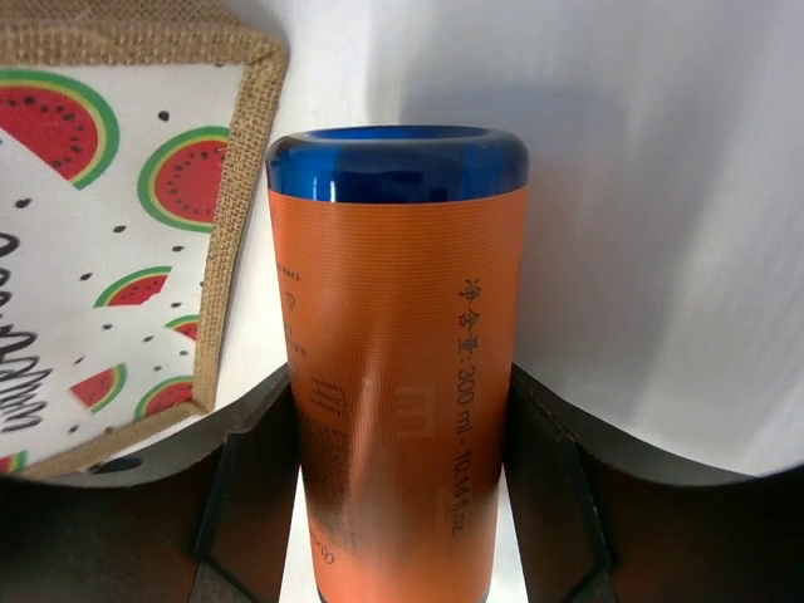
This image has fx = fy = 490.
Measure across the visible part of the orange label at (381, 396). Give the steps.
True size ≈ 4.8 cm
Edges: (296, 398), (507, 395)
Size in pixels = √((507 − 296)² + (398 − 395)²) = 211 px
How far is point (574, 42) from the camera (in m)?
0.104
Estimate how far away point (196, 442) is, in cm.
8.5
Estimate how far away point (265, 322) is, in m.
0.219
